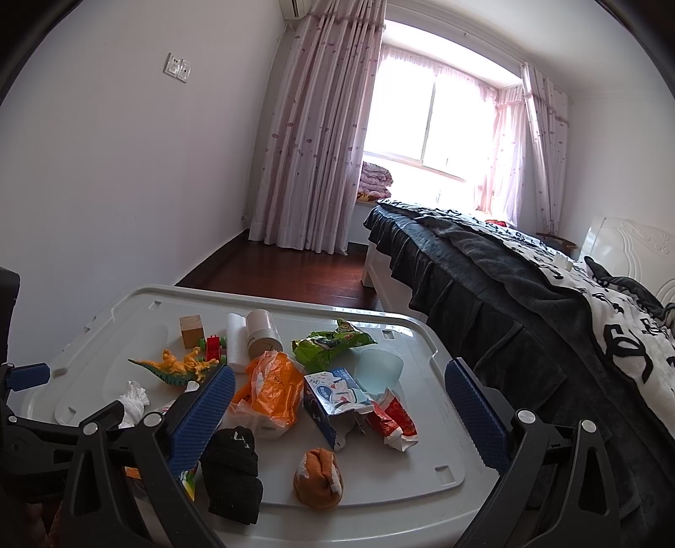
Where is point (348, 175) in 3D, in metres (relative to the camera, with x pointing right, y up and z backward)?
(0.067, 0.909, -1.865)

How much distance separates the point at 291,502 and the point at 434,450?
174 millimetres

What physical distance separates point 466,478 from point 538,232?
3.021 metres

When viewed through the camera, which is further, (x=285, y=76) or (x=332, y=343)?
(x=285, y=76)

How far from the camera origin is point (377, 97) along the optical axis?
2008 millimetres

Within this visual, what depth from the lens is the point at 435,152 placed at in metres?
2.312

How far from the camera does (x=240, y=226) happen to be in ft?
6.251

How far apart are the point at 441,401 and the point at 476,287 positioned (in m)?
0.237

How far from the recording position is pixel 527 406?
0.876 ft

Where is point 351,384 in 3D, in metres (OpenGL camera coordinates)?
(0.013, -0.104, -0.284)

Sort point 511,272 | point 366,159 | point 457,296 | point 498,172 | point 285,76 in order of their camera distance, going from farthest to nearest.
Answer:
1. point 498,172
2. point 366,159
3. point 285,76
4. point 457,296
5. point 511,272

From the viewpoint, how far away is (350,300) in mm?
1444

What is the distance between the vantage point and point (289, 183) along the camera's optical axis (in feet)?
5.959

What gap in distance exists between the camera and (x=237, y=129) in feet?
4.293

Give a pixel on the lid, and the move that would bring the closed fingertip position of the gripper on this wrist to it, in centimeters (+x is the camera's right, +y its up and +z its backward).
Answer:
(379, 497), offset (3.8, -16.2, -6.4)

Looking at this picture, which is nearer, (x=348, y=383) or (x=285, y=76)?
(x=348, y=383)

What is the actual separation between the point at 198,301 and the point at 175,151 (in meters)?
0.746

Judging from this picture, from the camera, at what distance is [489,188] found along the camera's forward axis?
8.153ft
